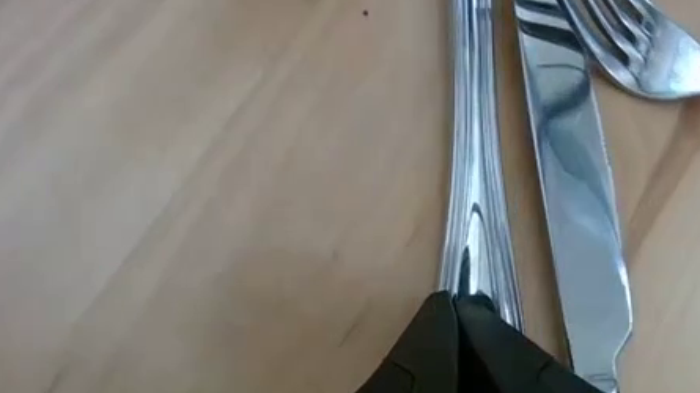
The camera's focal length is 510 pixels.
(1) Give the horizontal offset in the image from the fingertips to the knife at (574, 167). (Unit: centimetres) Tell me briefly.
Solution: Something like 3.1 cm to the right.
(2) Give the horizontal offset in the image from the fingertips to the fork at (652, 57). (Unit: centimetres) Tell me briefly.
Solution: Something like 5.2 cm to the right.
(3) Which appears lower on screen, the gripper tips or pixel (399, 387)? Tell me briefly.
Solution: Pixel (399, 387) is lower in the 2D image.
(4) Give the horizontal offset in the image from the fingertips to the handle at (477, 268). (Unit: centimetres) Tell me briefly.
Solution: Something like 0.6 cm to the right.
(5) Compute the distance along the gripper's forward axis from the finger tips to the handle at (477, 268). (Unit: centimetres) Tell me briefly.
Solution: 0.6 cm.
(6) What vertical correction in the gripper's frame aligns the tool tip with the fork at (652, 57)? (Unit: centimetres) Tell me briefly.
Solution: The gripper should go 5.3 cm up.
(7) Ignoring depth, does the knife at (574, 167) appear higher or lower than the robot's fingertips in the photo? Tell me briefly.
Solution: The knife at (574, 167) is higher in the photo.
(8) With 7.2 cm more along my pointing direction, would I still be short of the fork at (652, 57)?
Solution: Nope.
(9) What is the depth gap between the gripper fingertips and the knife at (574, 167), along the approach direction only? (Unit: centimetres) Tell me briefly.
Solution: Something like 2.2 cm.
